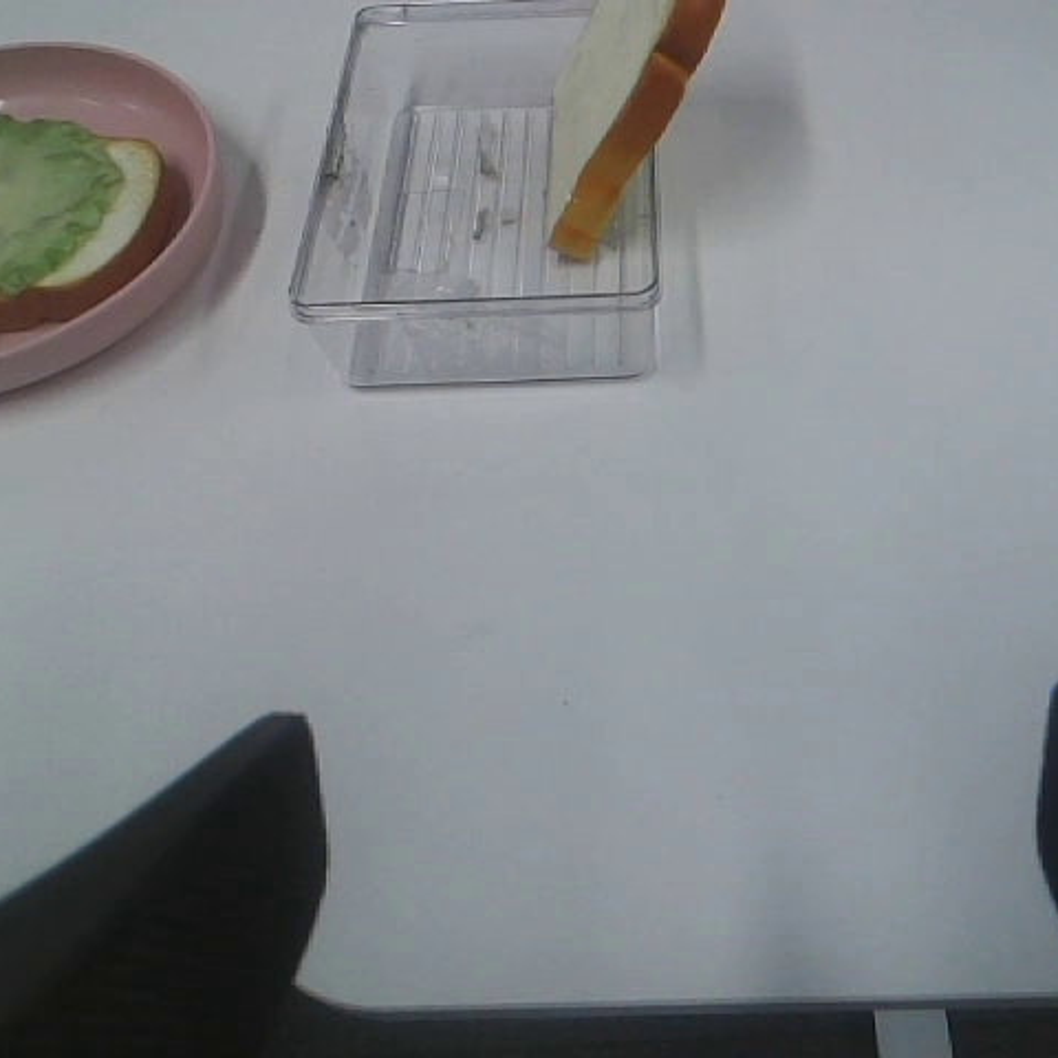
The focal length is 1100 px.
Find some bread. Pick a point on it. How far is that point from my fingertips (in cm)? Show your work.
Where the fingertips would meet: pixel (662, 776), depth ~ 12.0 cm
Bread: pixel (135, 230), depth ~ 45.1 cm
Forward = object depth - fingertip depth = 45.1 - 12.0 = 33.1 cm
Right of the fingertips ~ -21.3 cm
Down from the fingertips ~ -13.6 cm
Straight-line distance = sqrt(forward**2 + right**2 + down**2) = sqrt(33.1**2 + (-21.3)**2 + (-13.6)**2) = 41.6 cm
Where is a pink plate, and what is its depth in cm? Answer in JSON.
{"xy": [111, 89], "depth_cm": 51.4}
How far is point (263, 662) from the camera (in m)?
0.37
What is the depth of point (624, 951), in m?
0.31
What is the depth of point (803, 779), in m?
0.34
